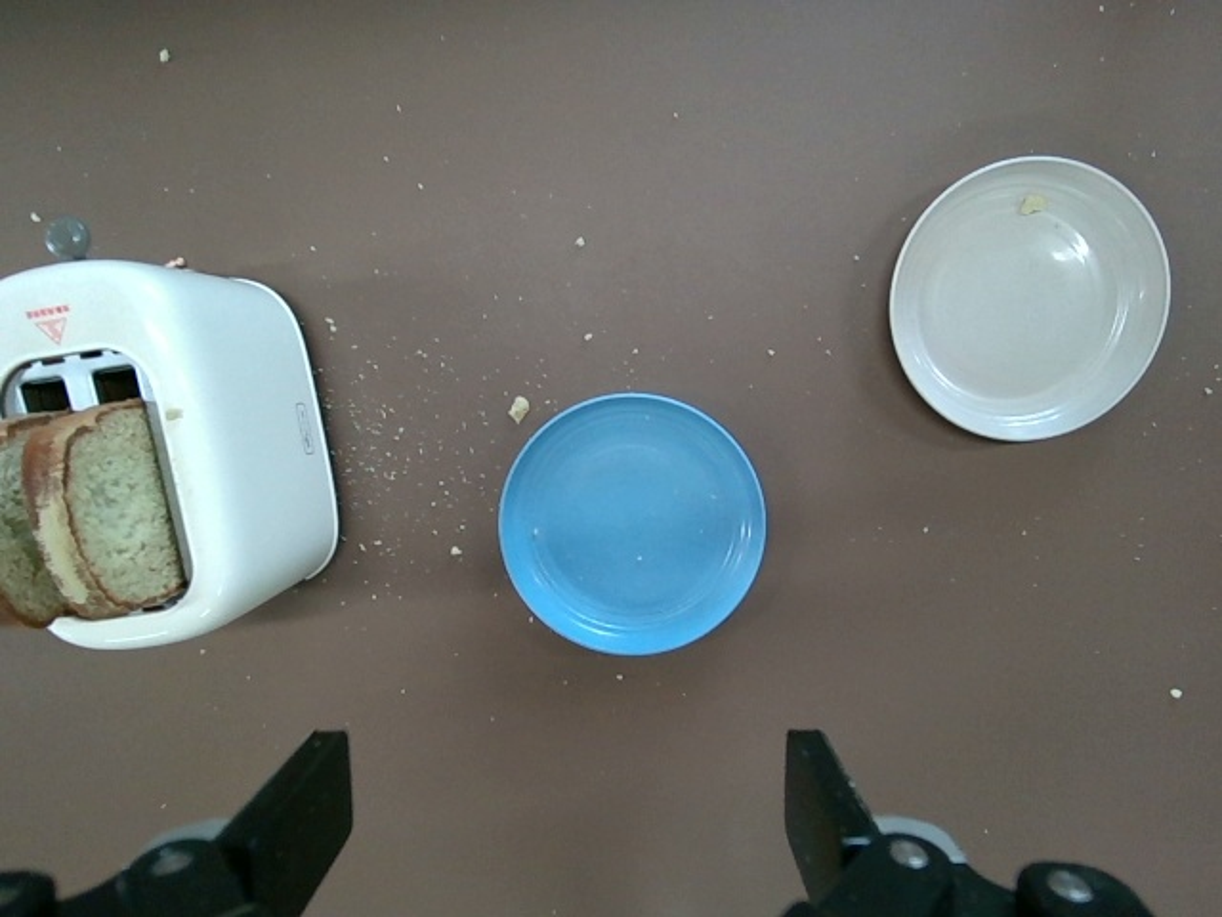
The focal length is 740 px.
If the camera pans left, does the toaster leave the frame earlier or later than whatever is at the centre right now? Later
Say the toaster is blown leftward. Does it drift toward the edge or the middle of the image? The edge
